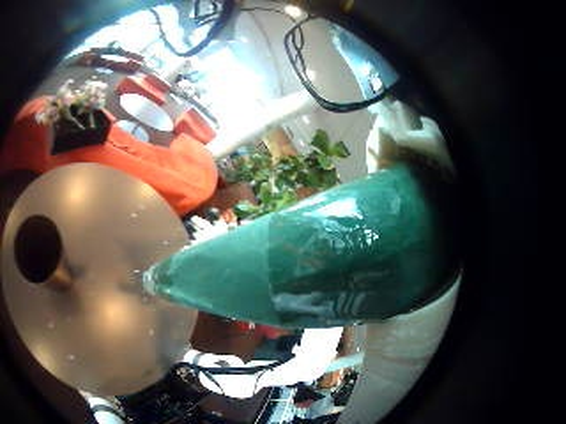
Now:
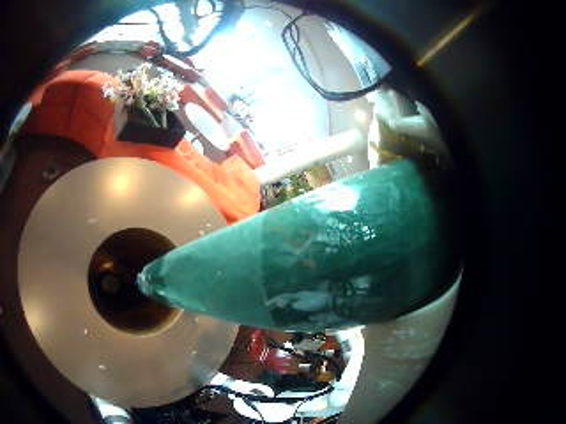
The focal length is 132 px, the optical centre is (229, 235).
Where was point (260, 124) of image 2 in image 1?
[209, 98]
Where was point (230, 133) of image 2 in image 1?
[176, 113]
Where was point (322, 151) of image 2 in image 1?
[277, 114]
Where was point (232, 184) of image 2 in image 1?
[181, 164]
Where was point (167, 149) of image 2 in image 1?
[97, 146]
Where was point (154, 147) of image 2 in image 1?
[84, 149]
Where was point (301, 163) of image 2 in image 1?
[256, 128]
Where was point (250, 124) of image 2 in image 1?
[198, 100]
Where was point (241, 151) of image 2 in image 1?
[189, 128]
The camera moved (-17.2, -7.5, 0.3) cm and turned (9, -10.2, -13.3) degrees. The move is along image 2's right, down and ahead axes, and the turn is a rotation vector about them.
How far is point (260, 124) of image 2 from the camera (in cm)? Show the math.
Match in image 1: (209, 98)
Lens distortion: too large to triangulate
Depth ≈ 419.2 cm
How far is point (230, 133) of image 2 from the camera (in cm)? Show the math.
Match in image 1: (176, 113)
Lens distortion: too large to triangulate
Depth ≈ 428.8 cm
